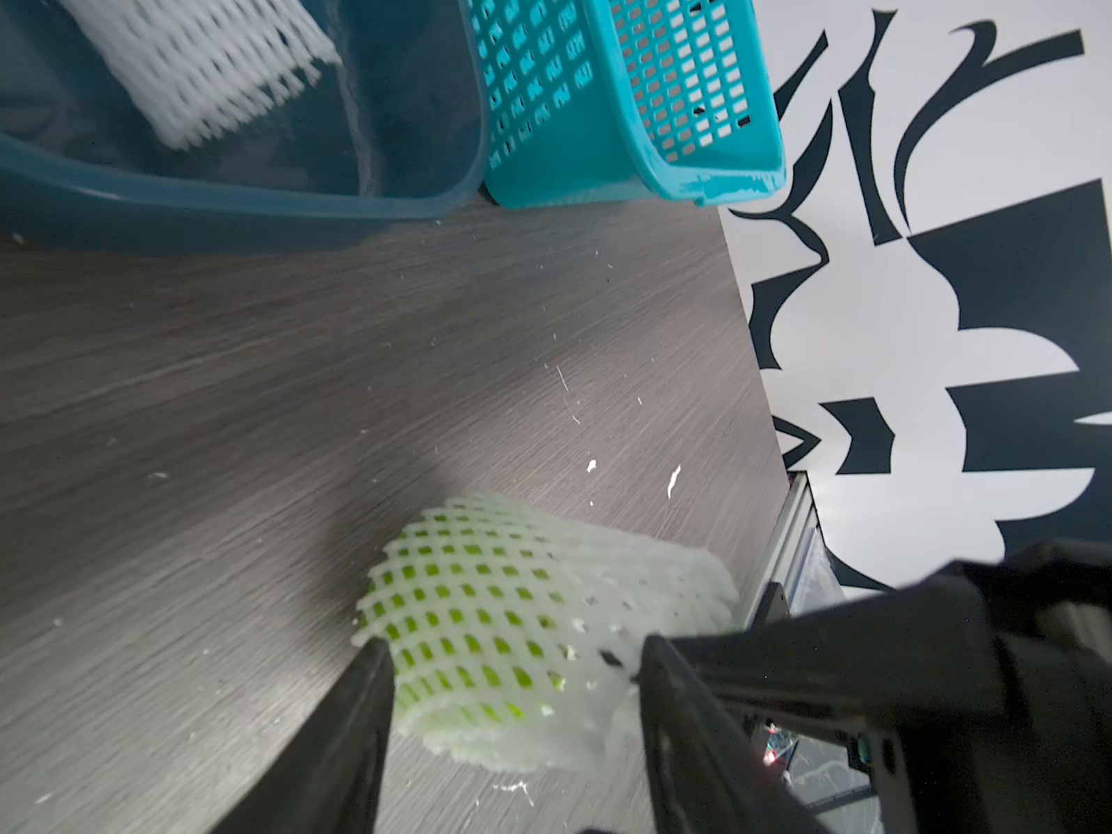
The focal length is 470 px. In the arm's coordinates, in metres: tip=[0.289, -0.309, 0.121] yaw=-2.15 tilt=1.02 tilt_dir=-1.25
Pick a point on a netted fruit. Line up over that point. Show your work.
Netted fruit: at (479, 606)
Where the gripper would land: (302, 612)
Error right in the picture: about 0.020 m
Error up in the picture: about 0.006 m
Picture right, in the arm's axes = (cos(yaw), sin(yaw)) = (cos(-2.15), sin(-2.15)) = (-0.547, -0.837)
Picture up, in the arm's axes = (-sin(yaw), cos(yaw)) = (0.837, -0.547)
Move = error right * picture right + error up * picture up = 0.020 * (-0.547, -0.837) + 0.006 * (0.837, -0.547) = (-0.006, -0.020) m
New position = tip + move = (0.289, -0.309) + (-0.006, -0.020) = (0.283, -0.329) m
Length of the move = sqrt((-0.006)^2 + (-0.020)^2) = 0.021 m
Lined up before the move (within 0.02 m)? 0.021 >= 0.02, so no
